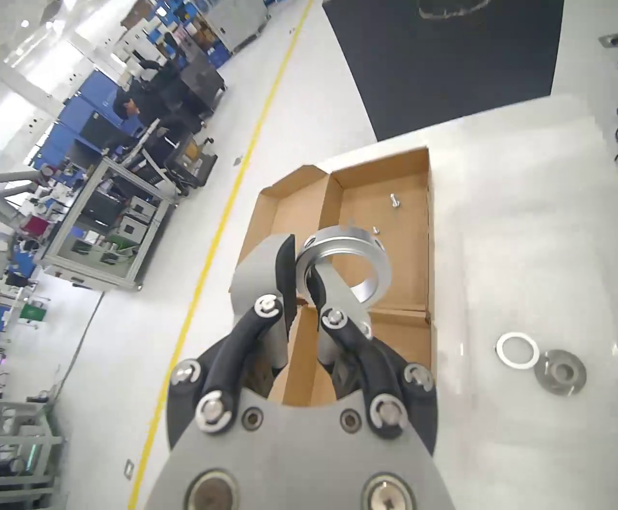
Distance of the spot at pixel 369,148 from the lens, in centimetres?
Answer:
Approximately 60.8 centimetres.
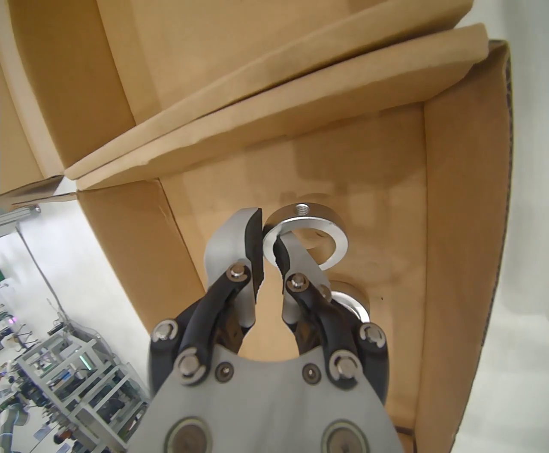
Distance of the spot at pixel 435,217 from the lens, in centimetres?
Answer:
Approximately 10.1 centimetres.
